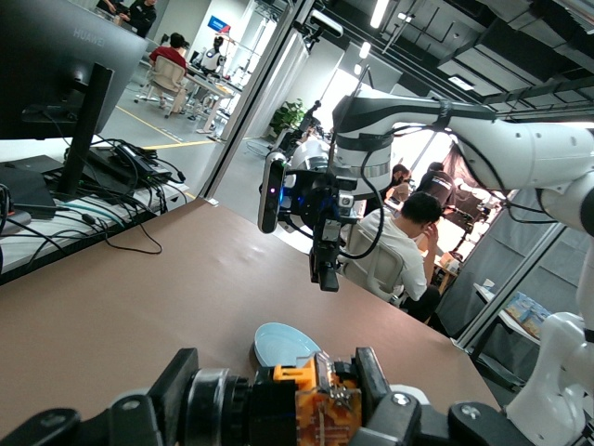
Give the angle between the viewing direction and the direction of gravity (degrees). ~75 deg
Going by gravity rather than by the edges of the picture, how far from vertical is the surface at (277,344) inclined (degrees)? ~89 deg
